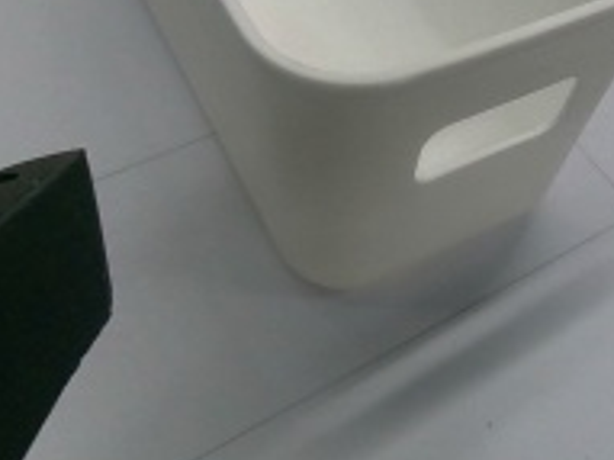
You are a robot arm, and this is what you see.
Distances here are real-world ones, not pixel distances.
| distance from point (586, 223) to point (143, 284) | 13.4 cm |
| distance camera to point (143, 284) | 20.2 cm |
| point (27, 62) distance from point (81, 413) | 12.8 cm |
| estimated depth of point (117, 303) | 19.9 cm |
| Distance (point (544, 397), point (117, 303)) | 12.0 cm |
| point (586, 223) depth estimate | 20.9 cm |
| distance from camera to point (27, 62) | 24.8 cm |
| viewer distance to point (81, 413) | 18.3 cm |
